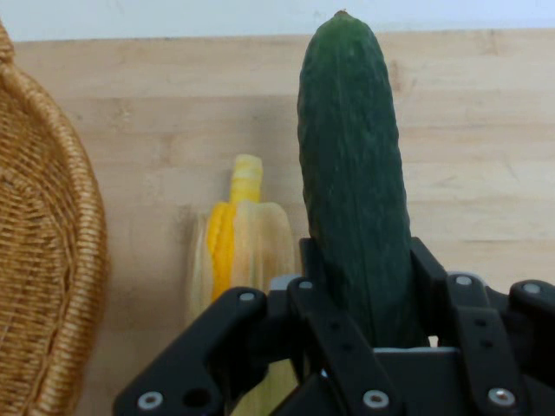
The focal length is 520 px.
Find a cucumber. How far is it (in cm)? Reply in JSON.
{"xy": [349, 156], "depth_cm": 16.6}
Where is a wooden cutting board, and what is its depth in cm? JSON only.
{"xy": [165, 110], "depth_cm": 33.1}
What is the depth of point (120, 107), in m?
0.333
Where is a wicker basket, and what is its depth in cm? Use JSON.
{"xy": [53, 229], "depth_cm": 30.1}
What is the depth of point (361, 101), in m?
0.169
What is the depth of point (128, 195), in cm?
31.3
